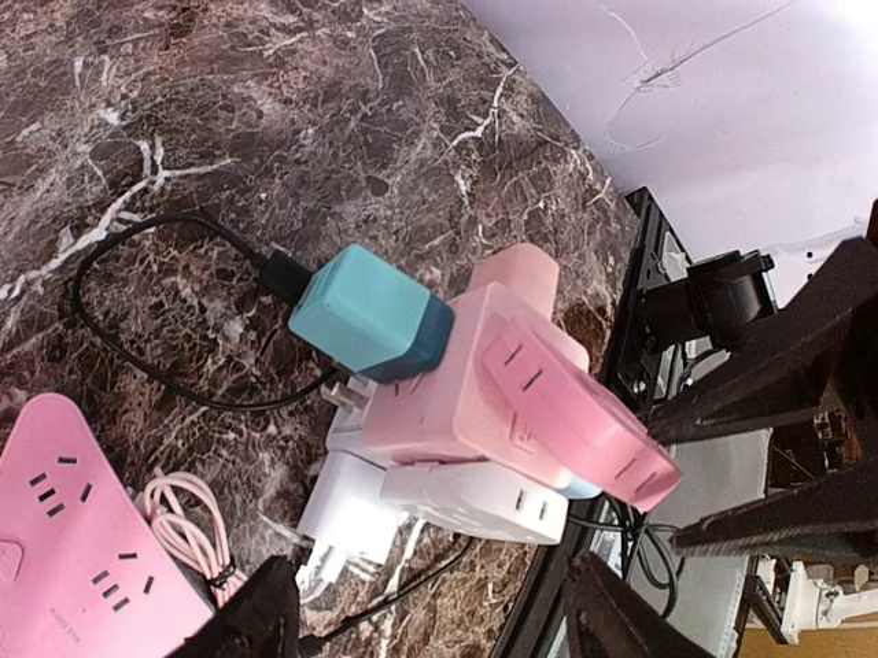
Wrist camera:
(1) Measured only along the gripper's pointing direction, how far away from the fingertips is the teal socket block near x=364, y=314?
(A) 34 centimeters
(B) 16 centimeters
(C) 3 centimeters
(D) 7 centimeters
Solution: (D)
(2) Measured only along the gripper's pointing direction, how far away from the fingertips is the blocky pink folding extension socket near x=92, y=588, in cm?
Solution: 1 centimeter
(3) Vertical misalignment, gripper frame, to the teal socket block near x=364, y=314: how much and which way?
(A) up: 3 centimeters
(B) down: 3 centimeters
Solution: (A)
(4) Relative to the gripper's current aim, how far over and up or down is the blocky pink folding extension socket near x=92, y=588?
(A) right: 12 centimeters and down: 5 centimeters
(B) left: 12 centimeters and down: 5 centimeters
(C) right: 12 centimeters and up: 5 centimeters
(D) left: 12 centimeters and up: 5 centimeters
Solution: (B)
